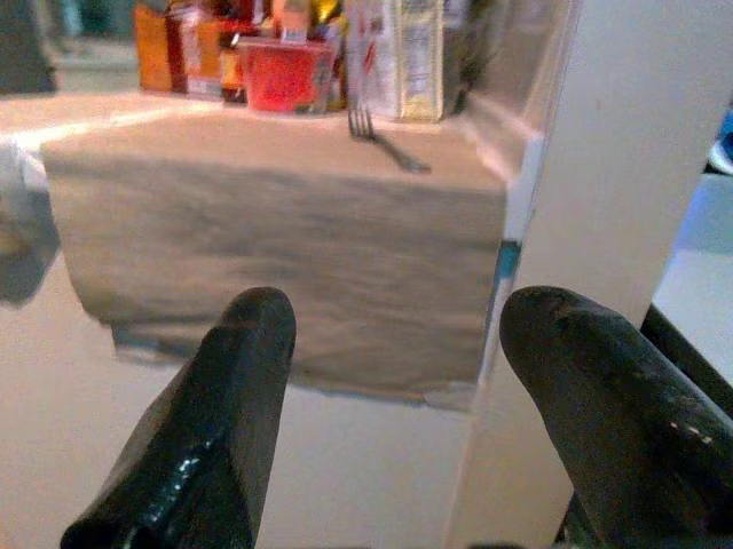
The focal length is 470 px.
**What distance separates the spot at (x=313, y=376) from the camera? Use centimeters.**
39.9 cm

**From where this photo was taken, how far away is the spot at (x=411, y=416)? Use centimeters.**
40.6 cm

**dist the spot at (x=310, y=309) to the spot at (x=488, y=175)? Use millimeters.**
166 mm

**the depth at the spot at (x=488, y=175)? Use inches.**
12.7 in

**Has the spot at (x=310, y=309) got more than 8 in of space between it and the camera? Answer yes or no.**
Yes

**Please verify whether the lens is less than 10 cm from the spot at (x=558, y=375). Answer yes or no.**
Yes

